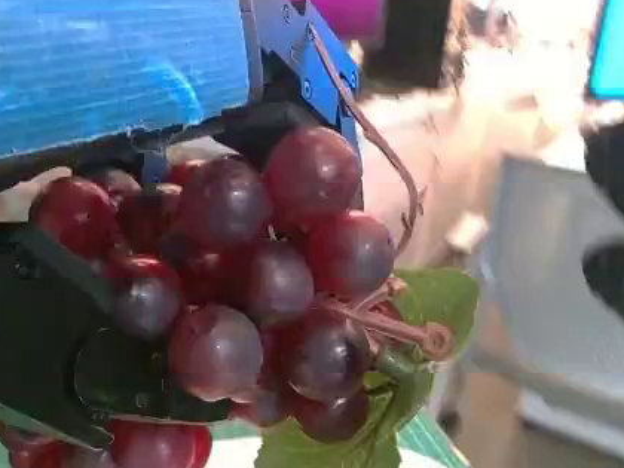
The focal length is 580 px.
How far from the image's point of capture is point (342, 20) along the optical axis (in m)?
1.83

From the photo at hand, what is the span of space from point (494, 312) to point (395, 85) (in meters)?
1.09

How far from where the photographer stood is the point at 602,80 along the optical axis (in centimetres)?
113.7

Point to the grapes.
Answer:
[229,297]

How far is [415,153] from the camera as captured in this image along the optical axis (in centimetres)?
207.9

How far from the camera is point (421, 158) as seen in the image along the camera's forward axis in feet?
6.93

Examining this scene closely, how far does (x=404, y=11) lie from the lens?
186.5 cm

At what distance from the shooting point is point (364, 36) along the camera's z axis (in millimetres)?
1837

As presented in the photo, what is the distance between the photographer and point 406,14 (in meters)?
1.87

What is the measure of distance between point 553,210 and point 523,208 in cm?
4.3

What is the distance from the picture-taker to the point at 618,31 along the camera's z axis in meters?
1.09

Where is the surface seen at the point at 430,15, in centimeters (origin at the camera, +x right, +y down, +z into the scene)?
(36.4, -68.0, 185.0)

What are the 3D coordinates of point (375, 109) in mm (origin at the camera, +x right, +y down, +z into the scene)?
(194, -391, 1855)
